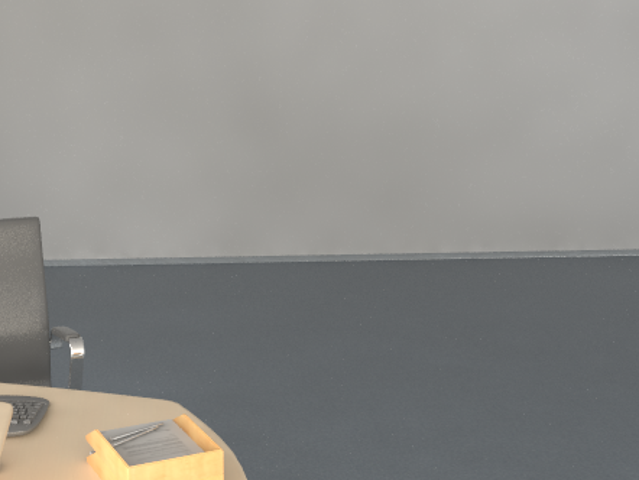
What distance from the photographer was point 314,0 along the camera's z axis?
7.03 metres

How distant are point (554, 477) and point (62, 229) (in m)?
3.52

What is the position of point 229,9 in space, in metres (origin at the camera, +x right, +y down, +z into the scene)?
(-0.50, -1.26, 6.99)

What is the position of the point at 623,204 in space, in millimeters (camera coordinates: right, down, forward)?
(1758, -205, 7557)

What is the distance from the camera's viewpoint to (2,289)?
3990mm

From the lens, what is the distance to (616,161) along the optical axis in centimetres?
748

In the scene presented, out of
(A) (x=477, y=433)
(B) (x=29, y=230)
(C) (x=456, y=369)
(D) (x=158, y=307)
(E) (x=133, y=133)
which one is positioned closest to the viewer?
(B) (x=29, y=230)

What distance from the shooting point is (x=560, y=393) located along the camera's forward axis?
550cm

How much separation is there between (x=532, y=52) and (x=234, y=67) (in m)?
1.67

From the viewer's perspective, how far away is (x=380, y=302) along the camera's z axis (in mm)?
6669

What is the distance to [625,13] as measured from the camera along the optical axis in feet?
23.8

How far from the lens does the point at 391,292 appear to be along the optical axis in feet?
22.4

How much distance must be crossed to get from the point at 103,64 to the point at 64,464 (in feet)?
14.0

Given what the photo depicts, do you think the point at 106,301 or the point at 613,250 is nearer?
the point at 106,301

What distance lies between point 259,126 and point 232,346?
5.41 feet

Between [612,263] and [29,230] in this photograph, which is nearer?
[29,230]

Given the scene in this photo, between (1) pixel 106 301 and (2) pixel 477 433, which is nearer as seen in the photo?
(2) pixel 477 433

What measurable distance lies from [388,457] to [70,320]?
2.14 meters

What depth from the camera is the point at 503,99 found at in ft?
24.0

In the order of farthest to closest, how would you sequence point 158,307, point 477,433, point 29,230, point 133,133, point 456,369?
1. point 133,133
2. point 158,307
3. point 456,369
4. point 477,433
5. point 29,230

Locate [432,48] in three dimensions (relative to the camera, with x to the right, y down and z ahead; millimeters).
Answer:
(627, -1065, 7183)

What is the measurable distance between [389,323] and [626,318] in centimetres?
119

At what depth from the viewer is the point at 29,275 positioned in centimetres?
403
